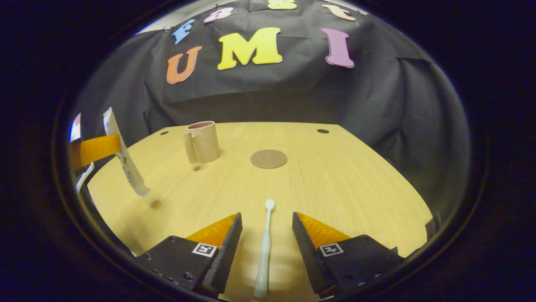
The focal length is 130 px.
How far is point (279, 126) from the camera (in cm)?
62.6
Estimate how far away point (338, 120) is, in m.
0.62
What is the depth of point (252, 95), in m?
0.61
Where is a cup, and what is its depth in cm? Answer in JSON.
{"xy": [199, 137], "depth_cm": 28.6}
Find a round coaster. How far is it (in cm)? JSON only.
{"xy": [266, 158], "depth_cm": 34.0}
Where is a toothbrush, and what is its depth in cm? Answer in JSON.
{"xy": [265, 252], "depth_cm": 11.4}
